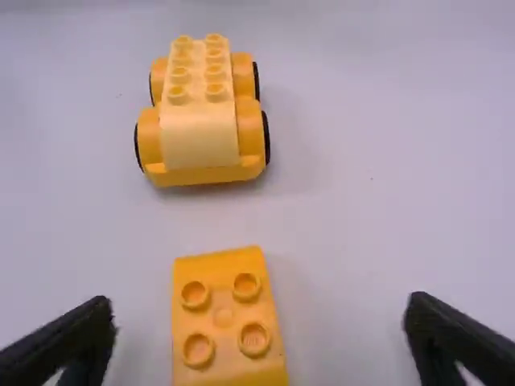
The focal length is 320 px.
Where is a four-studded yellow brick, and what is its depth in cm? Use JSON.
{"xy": [229, 322], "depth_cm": 9.4}
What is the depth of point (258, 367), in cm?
8.7
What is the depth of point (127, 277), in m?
0.13
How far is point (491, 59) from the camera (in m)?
0.23
